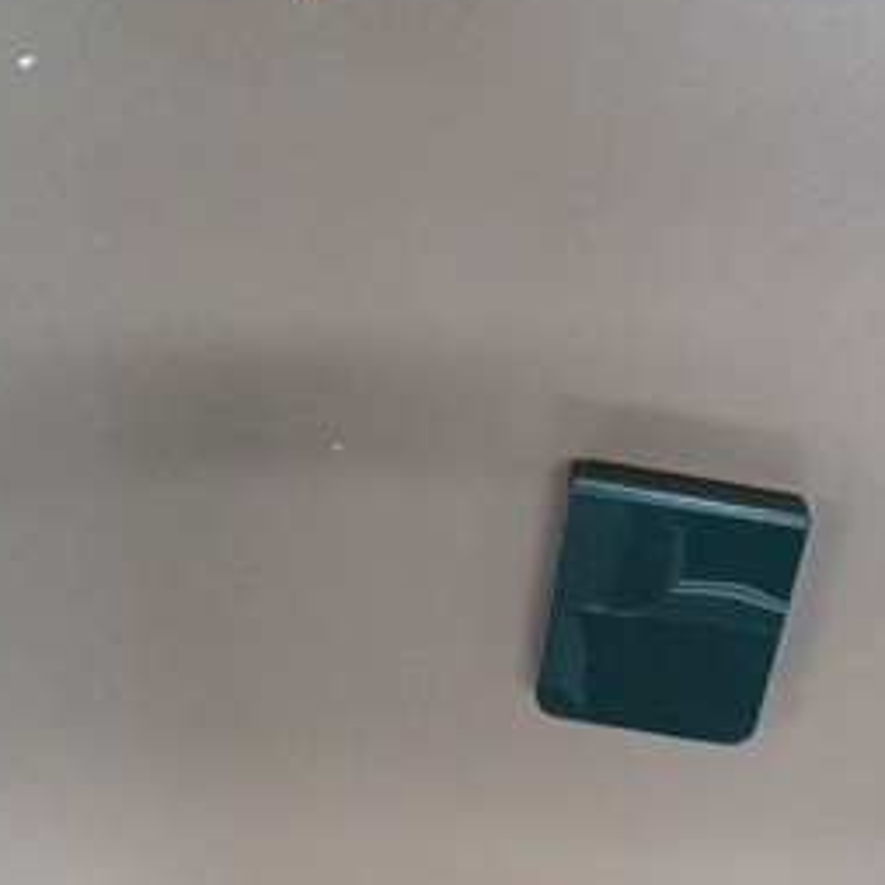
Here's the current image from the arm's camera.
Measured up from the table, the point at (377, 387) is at 0.0 centimeters.
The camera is 36.8 centimeters above the table.
